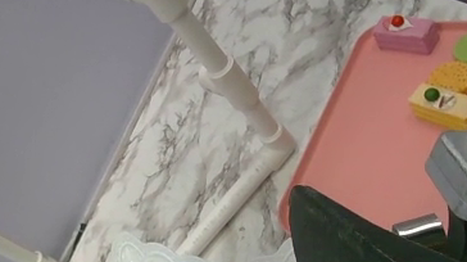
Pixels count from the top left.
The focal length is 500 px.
Image-space vertical direction needed to move the pink rectangular tray at <370, 147> onto the small toy pastry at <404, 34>: up or down?
up
Would the gripper, opening to 20 mm, be wide enough for the small toy pastry?
no
